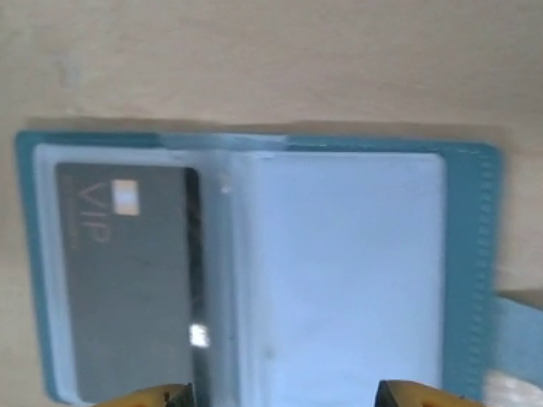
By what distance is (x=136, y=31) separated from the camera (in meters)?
0.180

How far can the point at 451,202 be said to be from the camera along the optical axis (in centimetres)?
14.7

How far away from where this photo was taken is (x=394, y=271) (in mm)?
157

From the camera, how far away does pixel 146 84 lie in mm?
183

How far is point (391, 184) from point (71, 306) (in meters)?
0.122

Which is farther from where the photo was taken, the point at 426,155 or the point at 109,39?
the point at 109,39

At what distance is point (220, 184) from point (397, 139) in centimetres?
5.4

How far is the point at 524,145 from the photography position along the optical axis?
0.145 metres

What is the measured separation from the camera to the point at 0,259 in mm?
223

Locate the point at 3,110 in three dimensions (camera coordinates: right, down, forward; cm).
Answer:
(-9.7, -3.4, 20.7)

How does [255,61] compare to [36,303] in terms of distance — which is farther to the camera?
[36,303]

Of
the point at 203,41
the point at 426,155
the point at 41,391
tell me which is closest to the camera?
the point at 426,155

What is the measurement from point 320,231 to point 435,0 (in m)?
0.069

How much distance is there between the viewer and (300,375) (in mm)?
175

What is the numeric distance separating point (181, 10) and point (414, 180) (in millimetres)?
86

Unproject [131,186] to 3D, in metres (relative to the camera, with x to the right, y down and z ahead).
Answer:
(-0.045, -0.006, 0.182)

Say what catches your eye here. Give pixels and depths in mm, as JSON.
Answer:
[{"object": "dark grey VIP credit card", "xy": [128, 278], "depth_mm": 191}]

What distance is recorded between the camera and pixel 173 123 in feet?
0.597
